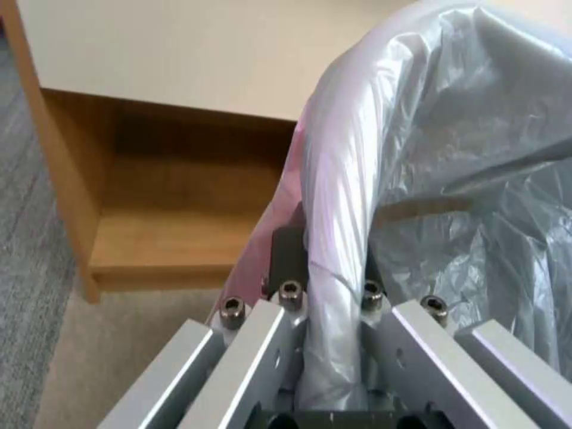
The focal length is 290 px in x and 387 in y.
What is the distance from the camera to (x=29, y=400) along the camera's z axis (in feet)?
1.210

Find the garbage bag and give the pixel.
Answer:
(417, 148)

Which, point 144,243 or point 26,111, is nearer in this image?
point 144,243

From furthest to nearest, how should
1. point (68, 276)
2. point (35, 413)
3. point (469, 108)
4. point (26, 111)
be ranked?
1. point (26, 111)
2. point (68, 276)
3. point (35, 413)
4. point (469, 108)

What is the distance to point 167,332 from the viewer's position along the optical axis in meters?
0.453

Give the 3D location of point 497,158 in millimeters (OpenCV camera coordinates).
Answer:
(111, -22, 152)

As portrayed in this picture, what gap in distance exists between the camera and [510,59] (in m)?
0.123

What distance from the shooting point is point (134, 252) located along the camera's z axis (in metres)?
0.438

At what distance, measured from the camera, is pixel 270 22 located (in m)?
0.272

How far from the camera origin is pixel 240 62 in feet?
0.950

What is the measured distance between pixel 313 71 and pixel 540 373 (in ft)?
0.924

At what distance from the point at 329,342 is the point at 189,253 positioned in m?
0.409

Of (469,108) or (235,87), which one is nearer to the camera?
(469,108)

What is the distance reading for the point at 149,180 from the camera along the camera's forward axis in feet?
1.722

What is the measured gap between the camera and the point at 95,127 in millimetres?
424

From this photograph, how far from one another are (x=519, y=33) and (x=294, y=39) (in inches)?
8.02

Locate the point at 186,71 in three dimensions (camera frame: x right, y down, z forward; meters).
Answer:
(-0.097, -0.104, 0.284)

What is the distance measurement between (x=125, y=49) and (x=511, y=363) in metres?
0.308
